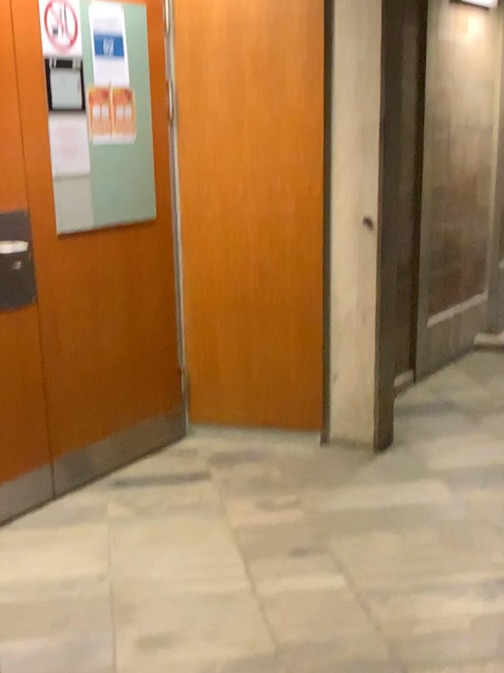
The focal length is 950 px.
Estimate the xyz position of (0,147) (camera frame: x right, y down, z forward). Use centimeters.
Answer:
(-90, -67, 339)

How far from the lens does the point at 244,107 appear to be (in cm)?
415

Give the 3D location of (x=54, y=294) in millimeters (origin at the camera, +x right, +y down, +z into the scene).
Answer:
(-775, -165, 3687)

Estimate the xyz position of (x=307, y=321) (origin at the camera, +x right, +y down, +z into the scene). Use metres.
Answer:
(0.24, -0.07, 4.23)

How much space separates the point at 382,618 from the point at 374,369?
1622mm

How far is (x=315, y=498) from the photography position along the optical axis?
12.6 ft

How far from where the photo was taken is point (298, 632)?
2766 mm

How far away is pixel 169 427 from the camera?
4.45 meters

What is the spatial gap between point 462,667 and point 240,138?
2469 millimetres

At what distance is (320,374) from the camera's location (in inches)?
167

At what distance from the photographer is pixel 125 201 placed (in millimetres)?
4032

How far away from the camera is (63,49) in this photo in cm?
364

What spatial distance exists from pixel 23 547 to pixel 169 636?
0.89 metres

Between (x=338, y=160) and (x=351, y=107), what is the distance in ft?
0.71

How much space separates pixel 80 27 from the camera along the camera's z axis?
3.72 m

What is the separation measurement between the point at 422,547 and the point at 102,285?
1.68m

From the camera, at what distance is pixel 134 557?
3316 mm
